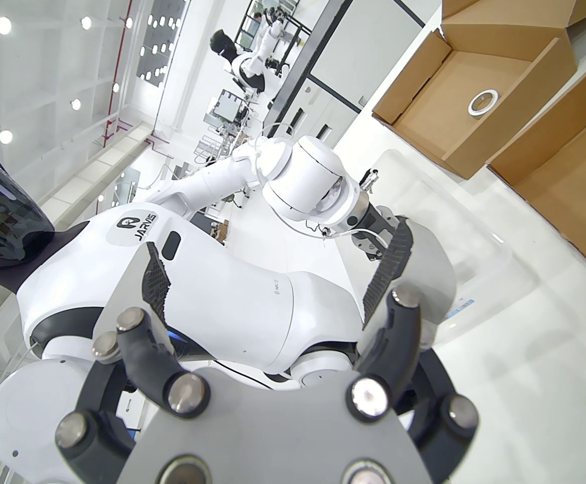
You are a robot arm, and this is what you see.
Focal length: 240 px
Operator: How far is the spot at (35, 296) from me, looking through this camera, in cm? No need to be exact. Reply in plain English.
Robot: That's 32 centimeters.
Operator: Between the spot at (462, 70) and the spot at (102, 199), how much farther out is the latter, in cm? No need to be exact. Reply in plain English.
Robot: It's 460 centimeters farther away.
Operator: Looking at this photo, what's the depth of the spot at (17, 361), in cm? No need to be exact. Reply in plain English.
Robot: Approximately 309 centimeters.
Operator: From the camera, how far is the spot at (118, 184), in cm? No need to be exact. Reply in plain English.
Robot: Roughly 533 centimeters from the viewpoint.
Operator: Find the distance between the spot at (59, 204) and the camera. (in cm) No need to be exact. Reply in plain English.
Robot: 424 centimeters or so.
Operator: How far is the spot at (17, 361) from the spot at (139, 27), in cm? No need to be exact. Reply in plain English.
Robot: I get 658 centimeters.
